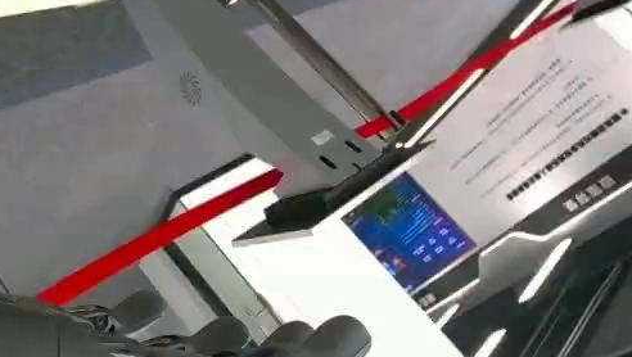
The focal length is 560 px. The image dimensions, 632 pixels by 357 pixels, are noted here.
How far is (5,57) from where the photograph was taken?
5.223 feet

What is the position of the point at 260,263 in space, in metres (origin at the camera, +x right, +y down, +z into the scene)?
(-0.352, 0.527, 3.403)

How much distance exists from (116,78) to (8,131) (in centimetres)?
46.2

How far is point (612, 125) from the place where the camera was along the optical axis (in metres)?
6.789

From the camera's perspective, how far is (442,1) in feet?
15.236

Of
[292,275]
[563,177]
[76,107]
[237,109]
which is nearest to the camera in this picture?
[237,109]

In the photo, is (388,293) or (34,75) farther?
(388,293)

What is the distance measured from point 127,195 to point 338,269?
4.842ft

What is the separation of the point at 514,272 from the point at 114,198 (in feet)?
16.550

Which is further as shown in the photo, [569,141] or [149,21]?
[569,141]

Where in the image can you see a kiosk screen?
(409,231)

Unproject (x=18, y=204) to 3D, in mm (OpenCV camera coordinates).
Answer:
(-1258, 110, 2193)

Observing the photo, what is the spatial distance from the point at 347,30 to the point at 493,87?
4.039 meters

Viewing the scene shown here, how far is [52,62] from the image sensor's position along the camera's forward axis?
1766 millimetres

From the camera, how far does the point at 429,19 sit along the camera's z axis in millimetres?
4771

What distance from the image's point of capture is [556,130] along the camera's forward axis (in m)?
6.908

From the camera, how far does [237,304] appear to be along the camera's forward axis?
3563 millimetres

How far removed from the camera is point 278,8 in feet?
7.029
